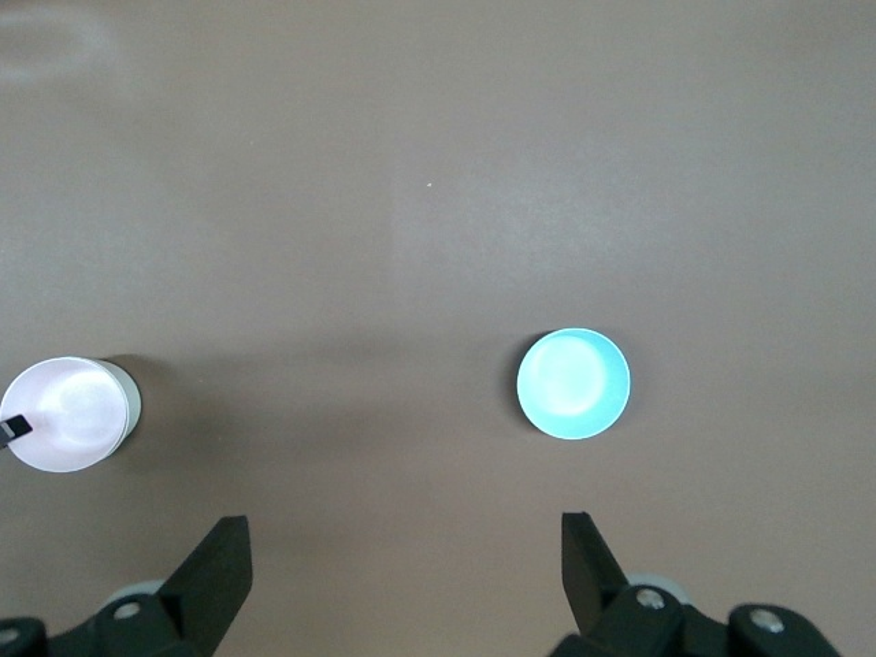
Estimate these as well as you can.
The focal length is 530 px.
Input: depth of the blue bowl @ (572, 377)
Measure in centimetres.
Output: 59
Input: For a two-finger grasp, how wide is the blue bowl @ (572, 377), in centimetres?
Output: 12
